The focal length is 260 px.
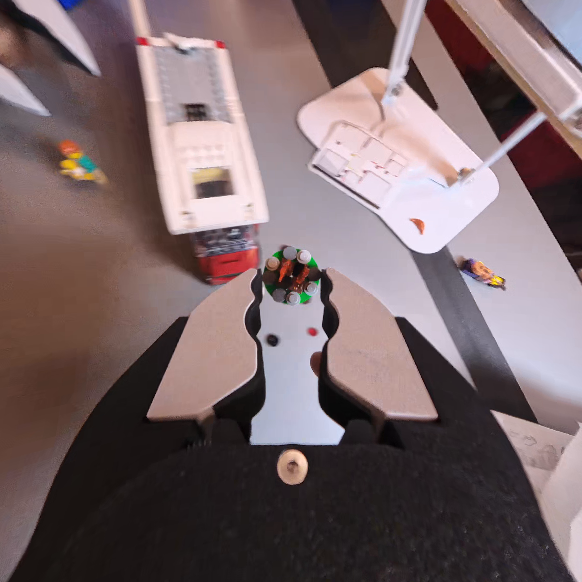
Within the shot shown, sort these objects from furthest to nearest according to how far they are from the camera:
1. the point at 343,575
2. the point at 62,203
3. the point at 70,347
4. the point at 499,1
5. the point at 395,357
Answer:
the point at 62,203 > the point at 70,347 > the point at 499,1 > the point at 395,357 > the point at 343,575

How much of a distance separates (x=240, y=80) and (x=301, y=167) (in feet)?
0.437

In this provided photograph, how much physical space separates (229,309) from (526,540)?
0.296 ft

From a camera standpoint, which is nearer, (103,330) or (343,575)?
(343,575)

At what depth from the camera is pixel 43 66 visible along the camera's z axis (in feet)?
0.878

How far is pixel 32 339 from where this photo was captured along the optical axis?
0.692 ft

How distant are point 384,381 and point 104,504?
65 mm

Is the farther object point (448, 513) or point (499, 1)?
point (499, 1)

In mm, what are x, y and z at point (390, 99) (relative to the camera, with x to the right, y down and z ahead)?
(124, -239, 314)

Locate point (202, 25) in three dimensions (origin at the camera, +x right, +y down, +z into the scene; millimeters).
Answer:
(-109, -326, 310)

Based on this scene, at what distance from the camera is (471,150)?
32.0cm

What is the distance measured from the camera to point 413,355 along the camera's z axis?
7.8 centimetres

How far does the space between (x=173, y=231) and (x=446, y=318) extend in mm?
271

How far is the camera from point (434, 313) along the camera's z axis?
26.8cm

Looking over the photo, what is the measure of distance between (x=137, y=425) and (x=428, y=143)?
0.380 meters

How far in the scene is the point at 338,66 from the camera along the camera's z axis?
327 mm

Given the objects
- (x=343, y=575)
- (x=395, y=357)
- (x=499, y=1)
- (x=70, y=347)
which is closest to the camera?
(x=343, y=575)

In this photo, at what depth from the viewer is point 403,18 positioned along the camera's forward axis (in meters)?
0.225

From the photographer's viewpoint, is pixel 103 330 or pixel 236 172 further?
pixel 103 330

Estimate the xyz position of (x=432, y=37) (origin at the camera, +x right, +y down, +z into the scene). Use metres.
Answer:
(0.207, -0.370, 0.367)

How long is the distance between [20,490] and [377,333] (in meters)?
0.279

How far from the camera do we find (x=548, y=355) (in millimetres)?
275

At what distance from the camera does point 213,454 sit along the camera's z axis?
5.2cm
